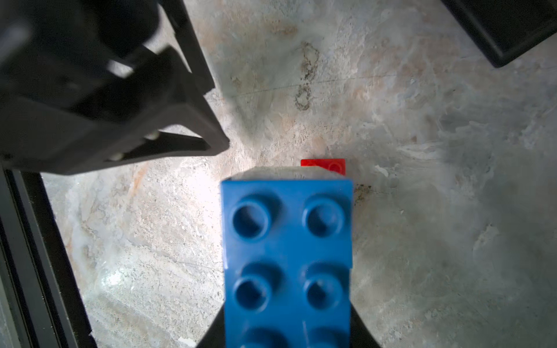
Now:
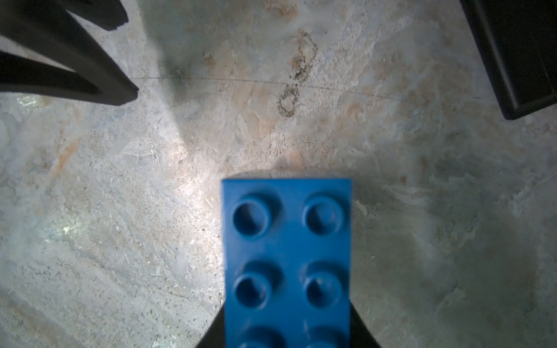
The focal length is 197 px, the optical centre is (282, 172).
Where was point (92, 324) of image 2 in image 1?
[172, 312]
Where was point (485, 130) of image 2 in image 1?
[479, 81]
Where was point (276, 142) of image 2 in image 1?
[299, 132]
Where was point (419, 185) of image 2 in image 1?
[429, 140]
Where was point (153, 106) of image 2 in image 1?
hidden
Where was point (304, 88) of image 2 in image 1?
[313, 85]
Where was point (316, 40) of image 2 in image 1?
[316, 46]
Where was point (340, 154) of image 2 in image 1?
[354, 129]
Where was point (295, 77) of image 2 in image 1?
[305, 78]
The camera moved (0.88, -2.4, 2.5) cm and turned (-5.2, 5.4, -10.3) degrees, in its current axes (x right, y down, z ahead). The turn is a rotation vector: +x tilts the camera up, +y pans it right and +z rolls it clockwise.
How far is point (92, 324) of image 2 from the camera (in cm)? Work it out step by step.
Same point in image 1: (172, 312)
Lens distortion: small, but non-square pixels can throw off triangulation
Depth by eye ≈ 13.8 cm
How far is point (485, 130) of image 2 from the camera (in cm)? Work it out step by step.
Same point in image 1: (479, 81)
Lens distortion: small, but non-square pixels can throw off triangulation
Depth by eye ≈ 12.3 cm
